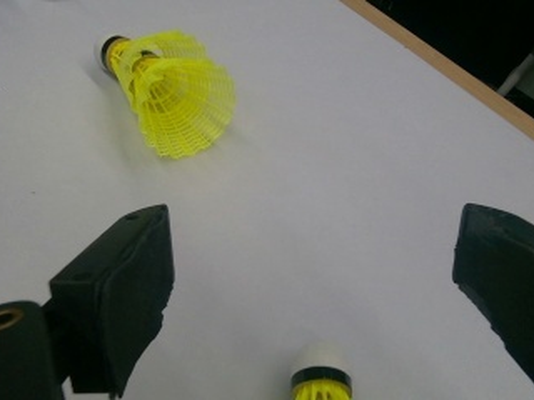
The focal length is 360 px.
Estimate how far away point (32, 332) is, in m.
0.056
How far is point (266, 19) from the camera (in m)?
0.373
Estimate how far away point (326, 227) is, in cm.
23.2
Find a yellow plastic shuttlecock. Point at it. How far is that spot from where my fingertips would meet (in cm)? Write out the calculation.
Where the fingertips would meet: at (309, 227), depth ≈ 11.2 cm
Yellow plastic shuttlecock: at (177, 87), depth ≈ 24.3 cm
Ahead = object depth - fingertip depth = 24.3 - 11.2 = 13.1 cm
Right of the fingertips ≈ -7.8 cm
Down from the fingertips ≈ -8.5 cm
Straight-line distance = √(ahead² + right² + down²) = √(13.1² + (-7.8)² + (-8.5)²) = 17.5 cm
